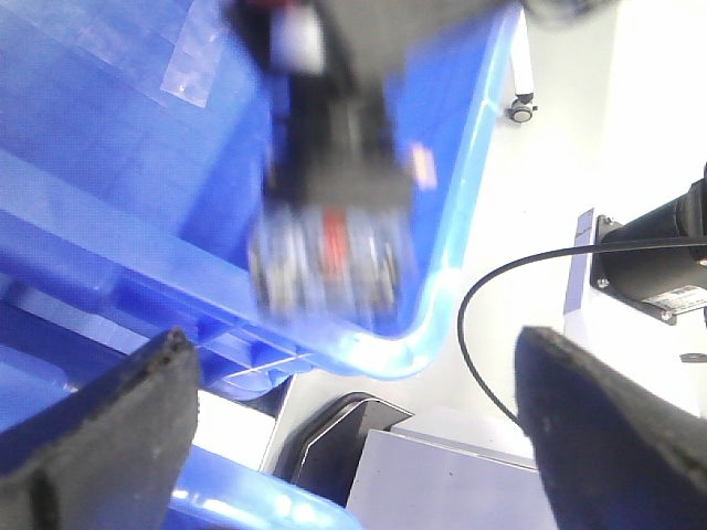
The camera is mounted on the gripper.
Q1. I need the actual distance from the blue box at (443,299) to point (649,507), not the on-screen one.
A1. 13.2 centimeters

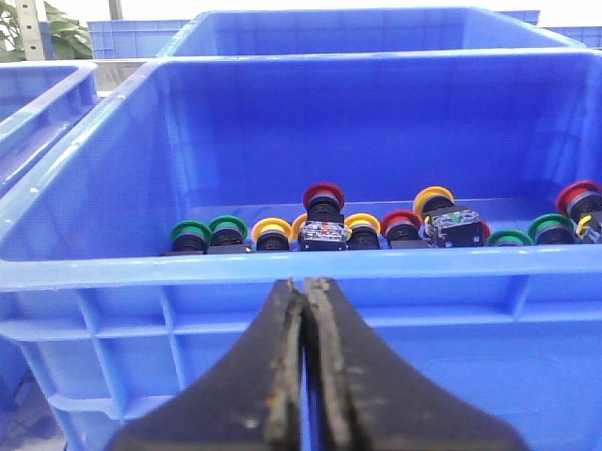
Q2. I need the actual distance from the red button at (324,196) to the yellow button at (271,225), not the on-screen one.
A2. 5.6 centimeters

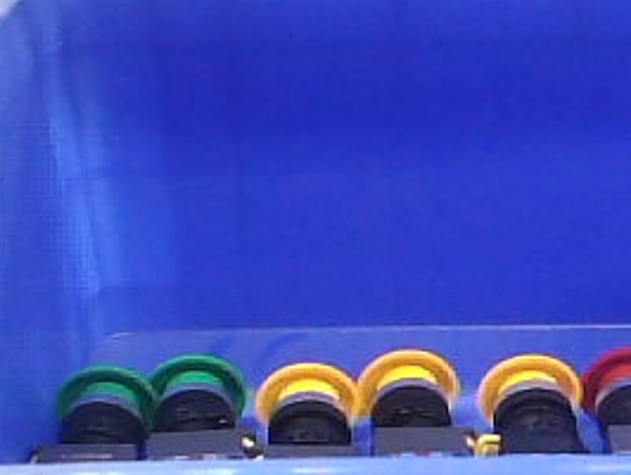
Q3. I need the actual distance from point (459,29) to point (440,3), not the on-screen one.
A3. 1.2 centimeters

